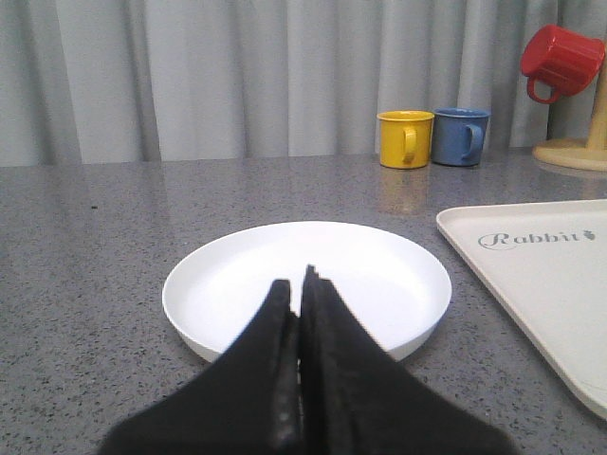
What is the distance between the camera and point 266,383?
2.81 inches

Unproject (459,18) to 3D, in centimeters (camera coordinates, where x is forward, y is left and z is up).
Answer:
(68.6, -22.7, 27.5)

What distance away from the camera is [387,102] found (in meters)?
0.711

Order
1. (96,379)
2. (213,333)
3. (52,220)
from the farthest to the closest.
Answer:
(52,220)
(213,333)
(96,379)

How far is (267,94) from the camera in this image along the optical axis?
0.699 meters

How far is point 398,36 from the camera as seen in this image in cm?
67.9

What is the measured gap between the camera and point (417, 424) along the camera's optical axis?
61mm

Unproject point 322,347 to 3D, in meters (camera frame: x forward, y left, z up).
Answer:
(0.084, -0.003, -0.025)

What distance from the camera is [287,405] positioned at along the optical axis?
72 mm

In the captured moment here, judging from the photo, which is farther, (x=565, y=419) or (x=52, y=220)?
(x=52, y=220)

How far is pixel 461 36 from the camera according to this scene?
0.696 meters

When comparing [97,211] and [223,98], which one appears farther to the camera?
[223,98]

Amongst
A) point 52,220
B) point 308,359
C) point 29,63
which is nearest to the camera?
point 308,359

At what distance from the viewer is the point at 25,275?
368mm

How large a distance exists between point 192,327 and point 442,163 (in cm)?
46.7

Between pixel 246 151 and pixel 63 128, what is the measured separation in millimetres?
275

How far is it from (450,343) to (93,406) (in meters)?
0.193

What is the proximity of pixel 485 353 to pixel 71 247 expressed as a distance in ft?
1.137

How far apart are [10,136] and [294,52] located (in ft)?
1.411

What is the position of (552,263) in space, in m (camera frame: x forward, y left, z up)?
(0.348, -0.184, -0.043)

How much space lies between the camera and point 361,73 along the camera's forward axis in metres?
0.702

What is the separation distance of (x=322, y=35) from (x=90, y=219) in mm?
402

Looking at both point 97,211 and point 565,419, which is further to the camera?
point 97,211
